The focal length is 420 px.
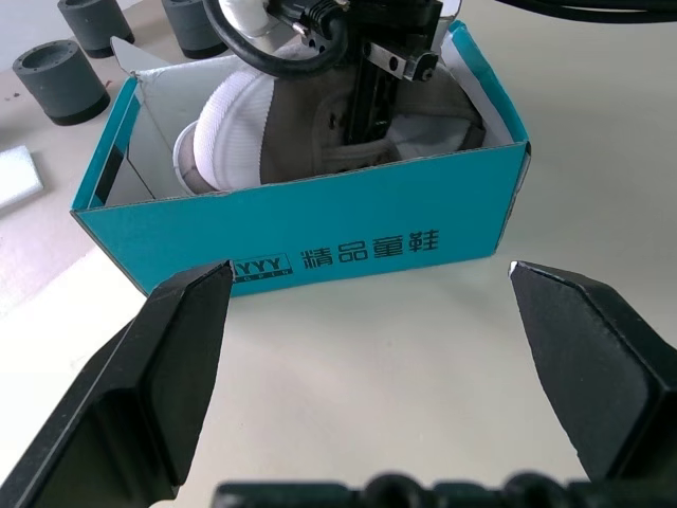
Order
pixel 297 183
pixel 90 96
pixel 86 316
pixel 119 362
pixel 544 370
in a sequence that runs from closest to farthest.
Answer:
pixel 119 362
pixel 544 370
pixel 297 183
pixel 86 316
pixel 90 96

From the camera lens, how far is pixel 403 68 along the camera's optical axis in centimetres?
17.3

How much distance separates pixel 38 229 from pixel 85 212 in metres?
0.184

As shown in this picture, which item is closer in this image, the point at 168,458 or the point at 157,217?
the point at 168,458

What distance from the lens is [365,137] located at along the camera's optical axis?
0.226m

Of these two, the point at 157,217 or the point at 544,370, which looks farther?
the point at 157,217

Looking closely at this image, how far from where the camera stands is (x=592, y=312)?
0.072 m

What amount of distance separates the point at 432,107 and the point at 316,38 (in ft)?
0.275

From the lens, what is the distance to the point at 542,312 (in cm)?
8.9

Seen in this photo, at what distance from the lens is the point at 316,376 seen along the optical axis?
216 millimetres

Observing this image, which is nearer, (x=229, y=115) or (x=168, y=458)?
(x=168, y=458)

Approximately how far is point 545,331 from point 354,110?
0.162 m

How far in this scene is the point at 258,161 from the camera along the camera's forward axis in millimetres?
209

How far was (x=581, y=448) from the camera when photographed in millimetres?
74

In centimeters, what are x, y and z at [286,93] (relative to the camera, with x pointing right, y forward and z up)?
(-2.5, 20.0, 7.8)

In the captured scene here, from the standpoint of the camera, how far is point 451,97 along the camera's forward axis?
9.18 inches

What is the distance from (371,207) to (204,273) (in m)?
0.127

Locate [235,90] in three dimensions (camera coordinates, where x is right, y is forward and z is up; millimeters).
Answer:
(-49, 198, 78)

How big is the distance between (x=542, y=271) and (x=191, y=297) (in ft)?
0.237

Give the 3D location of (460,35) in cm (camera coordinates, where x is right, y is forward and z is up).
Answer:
(7.5, 25.2, 13.4)

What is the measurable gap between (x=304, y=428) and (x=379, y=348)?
54mm

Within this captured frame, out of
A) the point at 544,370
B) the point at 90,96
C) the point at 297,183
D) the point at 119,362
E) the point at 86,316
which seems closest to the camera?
the point at 119,362

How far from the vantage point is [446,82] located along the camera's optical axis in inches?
9.22
